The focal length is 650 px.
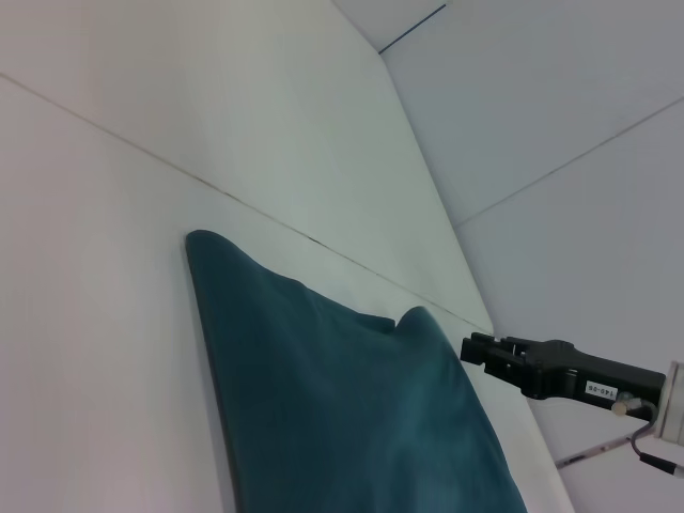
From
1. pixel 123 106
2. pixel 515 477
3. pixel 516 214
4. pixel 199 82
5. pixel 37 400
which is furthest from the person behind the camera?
pixel 516 214

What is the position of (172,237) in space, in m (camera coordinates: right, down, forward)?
(-0.098, -0.014, 0.396)

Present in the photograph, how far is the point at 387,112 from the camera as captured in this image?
1.024m

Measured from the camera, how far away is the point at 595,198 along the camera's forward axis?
0.913 meters

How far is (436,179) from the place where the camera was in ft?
3.481

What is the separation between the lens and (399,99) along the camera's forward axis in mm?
1134

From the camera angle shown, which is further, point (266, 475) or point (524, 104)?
point (524, 104)

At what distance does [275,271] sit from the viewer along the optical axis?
18.85 inches

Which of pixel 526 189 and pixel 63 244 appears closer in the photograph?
pixel 63 244

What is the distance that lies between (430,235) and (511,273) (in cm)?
15.2

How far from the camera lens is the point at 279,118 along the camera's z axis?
0.635 metres

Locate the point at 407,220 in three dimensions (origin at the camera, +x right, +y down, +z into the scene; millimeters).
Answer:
(93, -51, 834)

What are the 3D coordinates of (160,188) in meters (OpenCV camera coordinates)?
(-0.109, -0.045, 0.411)

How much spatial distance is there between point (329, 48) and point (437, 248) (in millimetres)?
319

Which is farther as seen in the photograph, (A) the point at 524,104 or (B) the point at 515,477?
(A) the point at 524,104

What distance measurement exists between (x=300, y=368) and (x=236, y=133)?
0.780 ft

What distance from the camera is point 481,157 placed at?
40.36 inches

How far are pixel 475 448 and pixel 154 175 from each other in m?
0.357

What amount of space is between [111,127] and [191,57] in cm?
16.4

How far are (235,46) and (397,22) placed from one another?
574mm

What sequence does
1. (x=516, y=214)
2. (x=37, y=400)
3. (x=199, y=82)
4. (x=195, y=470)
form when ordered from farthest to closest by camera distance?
(x=516, y=214), (x=199, y=82), (x=195, y=470), (x=37, y=400)

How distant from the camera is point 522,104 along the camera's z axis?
1006 millimetres

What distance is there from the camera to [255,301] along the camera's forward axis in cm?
39.1
